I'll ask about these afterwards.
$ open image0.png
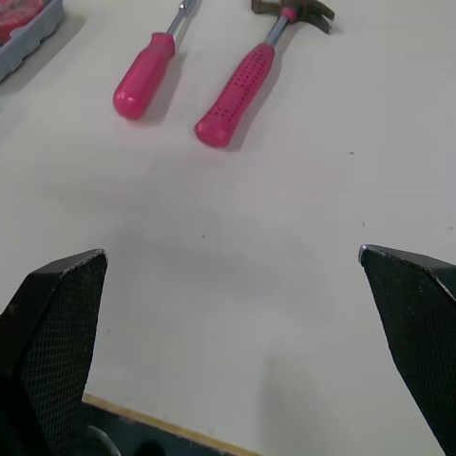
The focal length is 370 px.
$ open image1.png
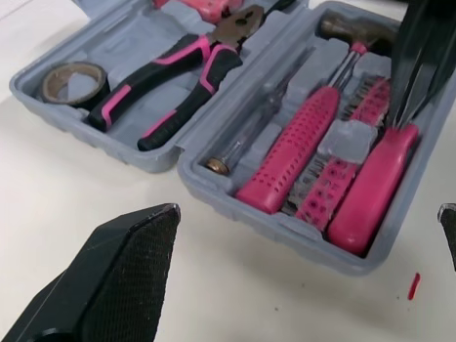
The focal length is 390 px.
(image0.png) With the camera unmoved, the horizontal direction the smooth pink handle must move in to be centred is right.
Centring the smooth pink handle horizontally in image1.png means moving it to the left.
